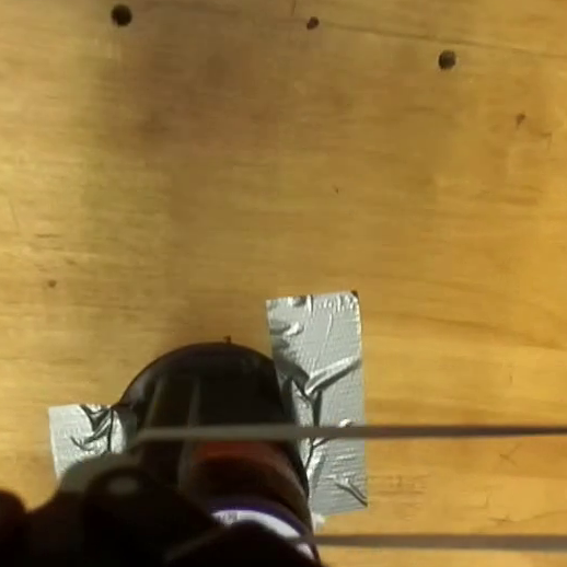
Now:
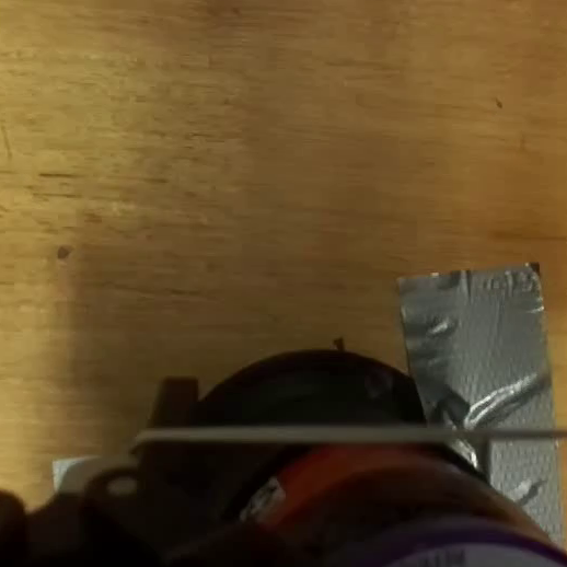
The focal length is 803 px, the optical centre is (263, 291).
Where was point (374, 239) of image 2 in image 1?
[252, 276]
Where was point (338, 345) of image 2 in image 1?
[227, 339]
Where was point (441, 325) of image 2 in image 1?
[293, 328]
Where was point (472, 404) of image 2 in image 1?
[310, 376]
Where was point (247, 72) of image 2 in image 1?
[170, 170]
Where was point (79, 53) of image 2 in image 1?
[59, 157]
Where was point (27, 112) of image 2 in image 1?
[27, 195]
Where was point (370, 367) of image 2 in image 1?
[246, 355]
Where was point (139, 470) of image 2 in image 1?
on the gripper
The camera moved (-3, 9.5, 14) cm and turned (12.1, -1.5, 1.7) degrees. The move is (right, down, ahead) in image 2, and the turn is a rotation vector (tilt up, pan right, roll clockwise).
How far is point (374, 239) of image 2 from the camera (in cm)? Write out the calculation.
In image 1: (252, 276)
Lens distortion: small
Corrected for the turn = (252, 276) rotated by (-12.1, 1.5, -1.7) degrees = (275, 448)
Disparity in y = 448 − 239 = 209 px
Pixels from centre = 448 − 291 = 157 px
Depth = (focal length × move down − pixels from centre × move ahead) / disparity = (803 × 9.5 − 157 × 14) / 209 = (7628.5 − 2198) / 209 = 5430.5 / 209 = 26.0 cm
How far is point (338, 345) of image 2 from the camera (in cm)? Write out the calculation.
In image 1: (227, 339)
Lens distortion: small
Corrected for the turn = (227, 339) rotated by (-12.1, 1.5, -1.7) degrees = (251, 515)
Disparity in y = 515 − 345 = 170 px
Pixels from centre = 515 − 291 = 224 px
Depth = (focal length × move down − pixels from centre × move ahead) / disparity = (803 × 9.5 − 224 × 14) / 170 = (7628.5 − 3136) / 170 = 4492.5 / 170 = 26.4 cm
